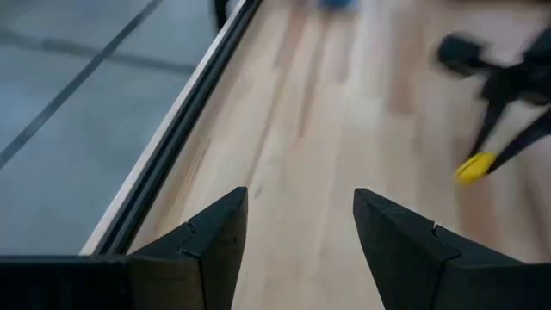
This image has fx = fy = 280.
Can you tell me which is farther away, the spot at pixel [55, 223] or the spot at pixel [426, 265]?
spot at pixel [55, 223]
In this picture, how far from the camera is the spot at pixel [162, 69]? In centimetres, please.
175.2
What's nearer the camera in this picture, the spot at pixel [127, 107] or the spot at pixel [375, 63]?
spot at pixel [375, 63]
Where along the depth axis is the spot at pixel [263, 148], counting from the camera? In centimetres, please.
34.3
Find out if the spot at pixel [203, 60] is farther than 60 cm from the camera
Nope.
